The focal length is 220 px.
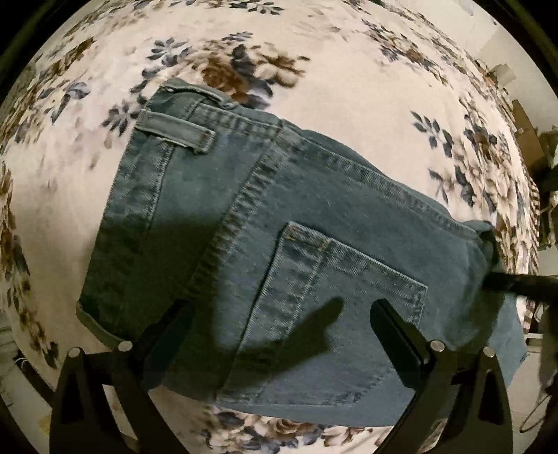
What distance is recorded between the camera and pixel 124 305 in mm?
108

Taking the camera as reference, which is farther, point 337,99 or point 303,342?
point 337,99

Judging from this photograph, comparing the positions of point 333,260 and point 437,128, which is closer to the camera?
point 333,260

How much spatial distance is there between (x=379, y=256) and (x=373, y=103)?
0.535 ft

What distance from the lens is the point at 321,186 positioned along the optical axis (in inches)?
5.28

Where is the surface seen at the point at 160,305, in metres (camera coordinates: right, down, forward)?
(-0.074, 0.042, 0.113)

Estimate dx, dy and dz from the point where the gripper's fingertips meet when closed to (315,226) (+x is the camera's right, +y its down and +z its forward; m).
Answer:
(0.023, -0.041, 0.003)

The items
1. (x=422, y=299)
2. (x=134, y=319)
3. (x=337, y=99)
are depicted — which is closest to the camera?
(x=134, y=319)

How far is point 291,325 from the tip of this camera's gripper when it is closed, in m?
0.02

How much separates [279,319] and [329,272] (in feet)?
0.15

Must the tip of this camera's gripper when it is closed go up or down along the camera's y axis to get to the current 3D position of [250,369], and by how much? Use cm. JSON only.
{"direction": "down", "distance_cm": 5.6}

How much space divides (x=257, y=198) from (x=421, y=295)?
155 millimetres

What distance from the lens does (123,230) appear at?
0.367 ft

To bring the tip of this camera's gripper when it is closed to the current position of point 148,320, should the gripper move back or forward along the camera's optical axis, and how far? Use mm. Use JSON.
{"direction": "back", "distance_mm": 21}

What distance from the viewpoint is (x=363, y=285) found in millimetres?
139

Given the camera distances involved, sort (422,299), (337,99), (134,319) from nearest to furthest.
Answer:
(134,319) < (422,299) < (337,99)

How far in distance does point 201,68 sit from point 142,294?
20.9 cm

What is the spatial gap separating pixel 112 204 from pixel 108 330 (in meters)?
0.09

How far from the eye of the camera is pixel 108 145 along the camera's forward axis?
13.0 centimetres

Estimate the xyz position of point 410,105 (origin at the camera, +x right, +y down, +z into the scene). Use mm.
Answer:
(162, -164, 191)

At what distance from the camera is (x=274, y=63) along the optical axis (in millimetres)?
167

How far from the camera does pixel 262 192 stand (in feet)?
0.42

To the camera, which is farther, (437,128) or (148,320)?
(437,128)

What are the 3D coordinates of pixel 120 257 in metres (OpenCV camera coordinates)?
(-0.105, 0.014, 0.111)

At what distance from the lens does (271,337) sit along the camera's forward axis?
0.13 meters

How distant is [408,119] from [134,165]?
0.27 meters

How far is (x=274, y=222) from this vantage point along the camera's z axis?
0.422ft
